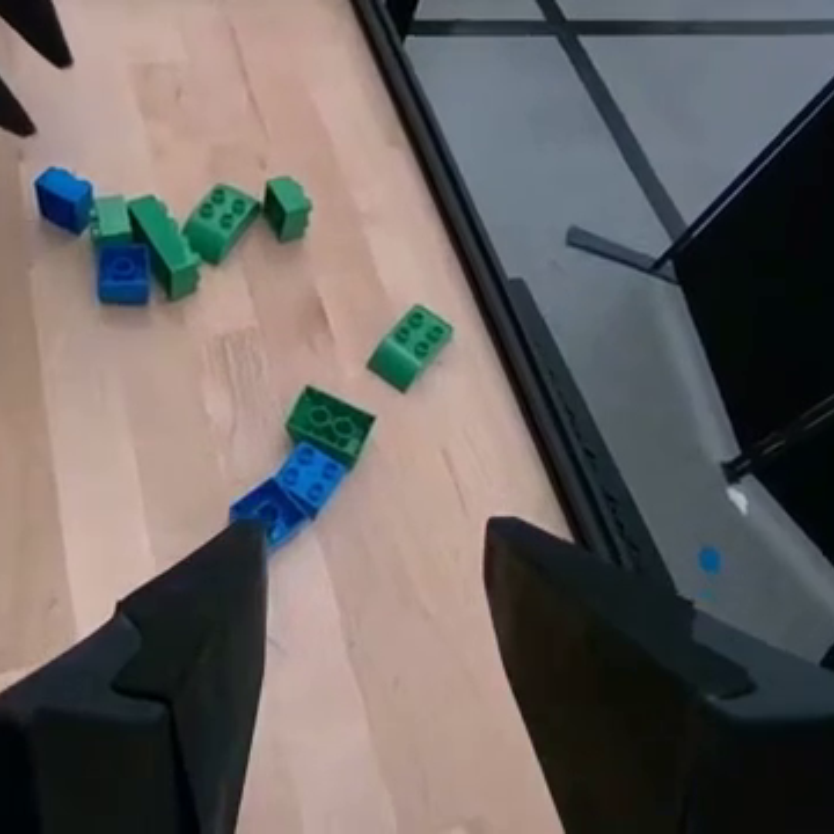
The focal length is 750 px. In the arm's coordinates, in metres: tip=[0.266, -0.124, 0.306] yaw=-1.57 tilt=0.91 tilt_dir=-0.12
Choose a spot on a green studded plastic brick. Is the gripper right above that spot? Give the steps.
Green studded plastic brick: pixel (413, 344)
Going straight down, the gripper lands at: (230, 776)
Error right in the picture: about 0.102 m
Error up in the picture: about 0.257 m
Picture right, in the arm's axes = (cos(yaw), sin(yaw)) = (cos(-1.57), sin(-1.57)) = (0.001, -1.000)
Picture up, in the arm's axes = (-sin(yaw), cos(yaw)) = (1.000, 0.001)
Move = error right * picture right + error up * picture up = 0.102 * (0.001, -1.000) + 0.257 * (1.000, 0.001) = (0.257, -0.102) m
Target = tip + move = (0.266, -0.124) + (0.257, -0.102) = (0.523, -0.226) m
Length of the move = sqrt(0.257^2 + (-0.102)^2) = 0.277 m
Lined up (within 0.02 m)? 0.277 >= 0.02, so no
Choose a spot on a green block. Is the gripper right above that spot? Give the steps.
Green block: pixel (332, 425)
Going straight down, the gripper lands at: (230, 776)
Error right in the picture: about 0.047 m
Error up in the picture: about 0.189 m
Picture right, in the arm's axes = (cos(yaw), sin(yaw)) = (cos(-1.57), sin(-1.57)) = (0.001, -1.000)
Picture up, in the arm's axes = (-sin(yaw), cos(yaw)) = (1.000, 0.001)
Move = error right * picture right + error up * picture up = 0.047 * (0.001, -1.000) + 0.189 * (1.000, 0.001) = (0.189, -0.047) m
Target = tip + move = (0.266, -0.124) + (0.189, -0.047) = (0.455, -0.171) m
Length of the move = sqrt(0.189^2 + (-0.047)^2) = 0.195 m
Lined up (within 0.02 m)? 0.195 >= 0.02, so no
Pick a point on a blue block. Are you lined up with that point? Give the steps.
Blue block: pixel (63, 193)
Going straight down, the gripper lands at: (230, 776)
Error right in the picture: about -0.132 m
Error up in the picture: about 0.335 m
Picture right, in the arm's axes = (cos(yaw), sin(yaw)) = (cos(-1.57), sin(-1.57)) = (0.001, -1.000)
Picture up, in the arm's axes = (-sin(yaw), cos(yaw)) = (1.000, 0.001)
Move = error right * picture right + error up * picture up = -0.132 * (0.001, -1.000) + 0.335 * (1.000, 0.001) = (0.335, 0.132) m
Target = tip + move = (0.266, -0.124) + (0.335, 0.132) = (0.601, 0.008) m
Length of the move = sqrt(0.335^2 + 0.132^2) = 0.360 m
Lined up (within 0.02 m)? 0.360 >= 0.02, so no
